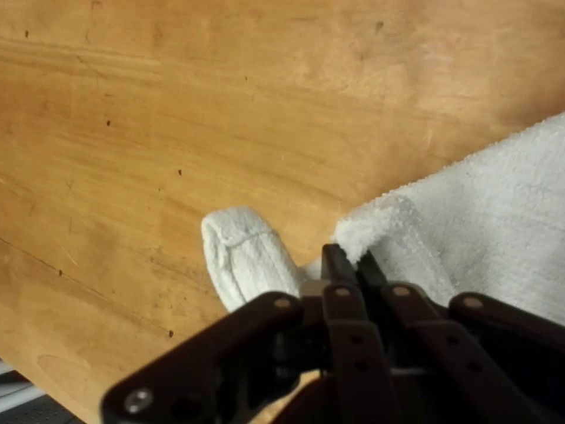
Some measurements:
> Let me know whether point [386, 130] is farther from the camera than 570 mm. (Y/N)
N
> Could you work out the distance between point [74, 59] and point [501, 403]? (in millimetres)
437 mm
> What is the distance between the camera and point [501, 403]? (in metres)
0.077 m
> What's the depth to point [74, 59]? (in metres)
0.401 m
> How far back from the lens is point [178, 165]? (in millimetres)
355 mm
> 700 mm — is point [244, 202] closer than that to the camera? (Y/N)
Y
